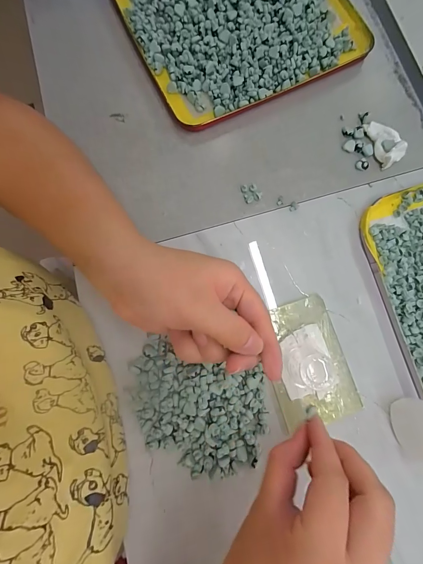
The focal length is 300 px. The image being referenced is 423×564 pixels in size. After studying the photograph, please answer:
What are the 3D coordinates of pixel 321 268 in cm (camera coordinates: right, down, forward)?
(10.9, -1.5, 28.7)

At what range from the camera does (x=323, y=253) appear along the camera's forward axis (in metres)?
0.288

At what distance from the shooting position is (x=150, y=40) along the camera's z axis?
0.318 m

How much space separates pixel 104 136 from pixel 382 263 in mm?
318

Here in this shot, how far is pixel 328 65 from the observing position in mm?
299

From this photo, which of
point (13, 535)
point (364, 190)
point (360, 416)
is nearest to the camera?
point (13, 535)

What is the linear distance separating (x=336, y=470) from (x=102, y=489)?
157 mm

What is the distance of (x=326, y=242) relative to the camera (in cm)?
28.8

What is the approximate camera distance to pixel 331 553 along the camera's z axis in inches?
5.66

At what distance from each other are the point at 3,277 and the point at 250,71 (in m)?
0.302

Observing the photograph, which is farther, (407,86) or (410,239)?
(407,86)

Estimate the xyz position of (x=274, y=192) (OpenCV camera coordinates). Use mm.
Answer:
(66, -94, 301)

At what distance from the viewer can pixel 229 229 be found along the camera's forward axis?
0.984 feet

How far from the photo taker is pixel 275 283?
288mm

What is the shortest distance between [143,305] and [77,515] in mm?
144

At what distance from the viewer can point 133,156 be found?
31.3 cm

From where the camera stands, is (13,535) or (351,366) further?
(351,366)

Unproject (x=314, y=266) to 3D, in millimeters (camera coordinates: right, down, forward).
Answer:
(102, -16, 288)

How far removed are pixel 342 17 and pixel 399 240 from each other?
0.868ft

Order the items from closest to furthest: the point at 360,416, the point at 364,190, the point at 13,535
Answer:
the point at 13,535 < the point at 360,416 < the point at 364,190

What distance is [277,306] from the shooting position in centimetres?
28.3

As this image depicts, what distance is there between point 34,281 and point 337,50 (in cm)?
38.4

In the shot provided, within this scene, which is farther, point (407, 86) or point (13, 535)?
point (407, 86)
